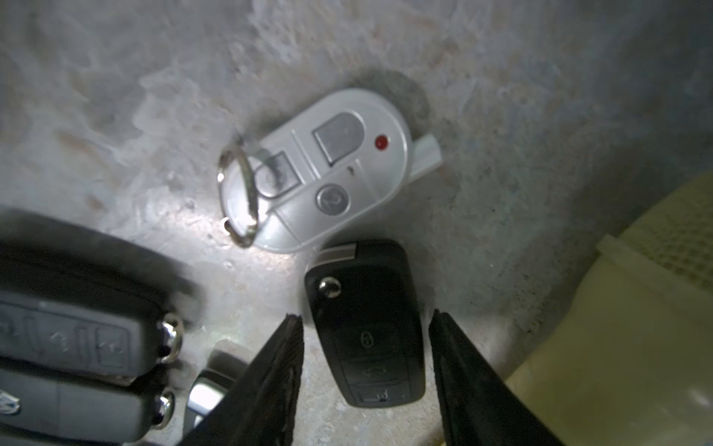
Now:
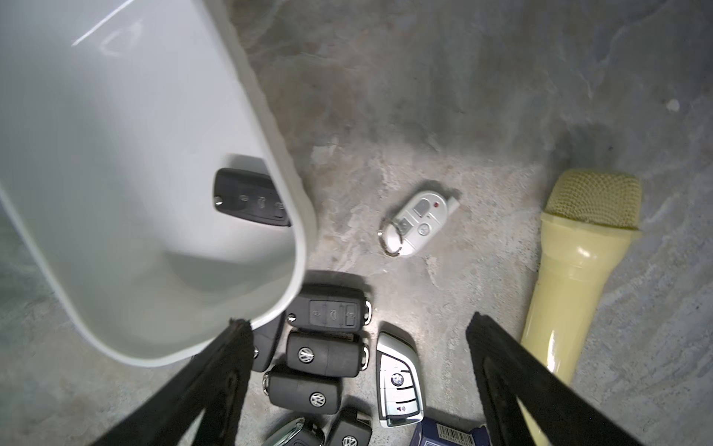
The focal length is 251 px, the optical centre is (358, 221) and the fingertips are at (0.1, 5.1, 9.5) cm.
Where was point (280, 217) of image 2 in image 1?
out of view
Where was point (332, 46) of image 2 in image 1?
out of view
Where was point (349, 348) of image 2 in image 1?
[115, 398]
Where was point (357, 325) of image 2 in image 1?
[134, 365]
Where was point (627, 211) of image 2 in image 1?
out of view
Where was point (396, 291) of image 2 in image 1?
[251, 307]
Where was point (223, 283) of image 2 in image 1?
out of view
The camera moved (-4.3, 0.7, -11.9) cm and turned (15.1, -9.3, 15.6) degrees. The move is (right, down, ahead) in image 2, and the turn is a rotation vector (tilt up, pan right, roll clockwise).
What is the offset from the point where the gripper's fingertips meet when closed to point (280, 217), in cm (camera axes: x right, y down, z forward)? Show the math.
In image 1: out of view, so can't triangulate
Depth ≈ 18.5 cm
Right of the camera = (x - centre x) * depth / focal length = (280 - 358) * 18.5 / 251 = -5.7 cm
Down from the camera = (y - centre y) * depth / focal length = (217 - 221) * 18.5 / 251 = -0.3 cm
Offset = (right, down, depth) - fingertips = (-5.7, -0.3, 18.5) - (0.1, 5.1, 9.5) = (-5.8, -5.4, 9.0) cm
Would the fingertips close on that exact spot? no
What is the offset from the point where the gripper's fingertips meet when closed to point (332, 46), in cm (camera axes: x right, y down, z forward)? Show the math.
In image 1: out of view, so can't triangulate
Depth ≈ 18.7 cm
Right of the camera ≈ -1.9 cm
Down from the camera ≈ -12.2 cm
Offset = (right, down, depth) - fingertips = (-1.9, -12.2, 18.7) - (0.1, 5.1, 9.5) = (-2.0, -17.3, 9.2) cm
Would the fingertips close on that exact spot? no
